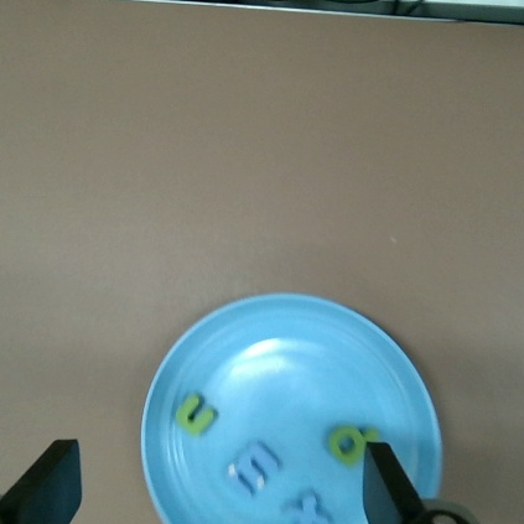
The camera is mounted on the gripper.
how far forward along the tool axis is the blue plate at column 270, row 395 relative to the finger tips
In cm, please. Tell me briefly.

17.3 centimetres in the pointing direction.

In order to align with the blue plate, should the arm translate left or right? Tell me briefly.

right

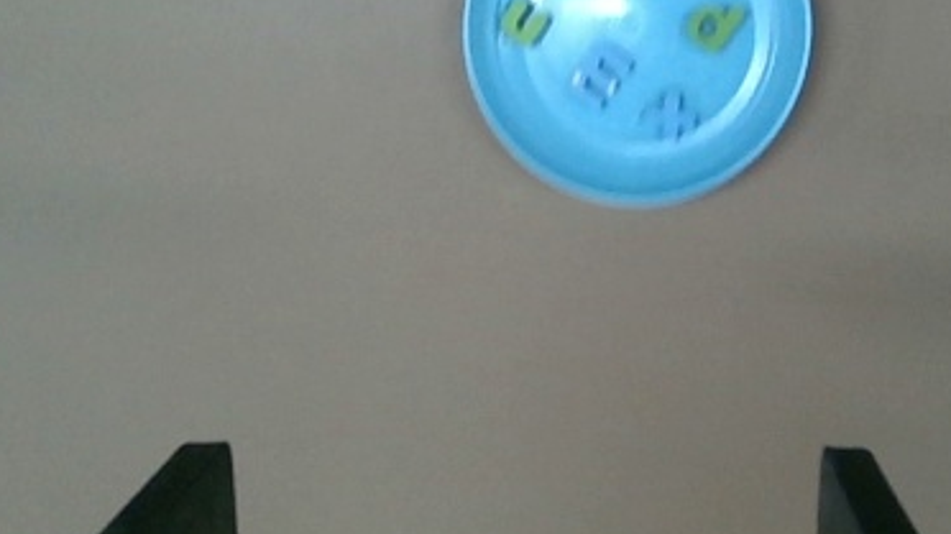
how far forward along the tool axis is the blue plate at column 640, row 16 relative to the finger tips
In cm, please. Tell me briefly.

42.9 centimetres in the pointing direction.

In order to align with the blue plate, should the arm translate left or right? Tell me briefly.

right

